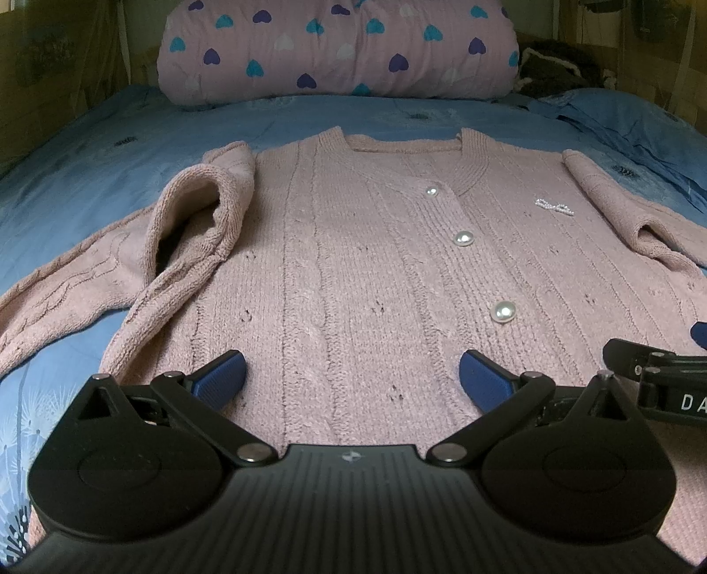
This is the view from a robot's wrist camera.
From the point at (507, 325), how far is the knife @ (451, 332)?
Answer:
Knife not found
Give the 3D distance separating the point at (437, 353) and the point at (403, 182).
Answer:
188mm
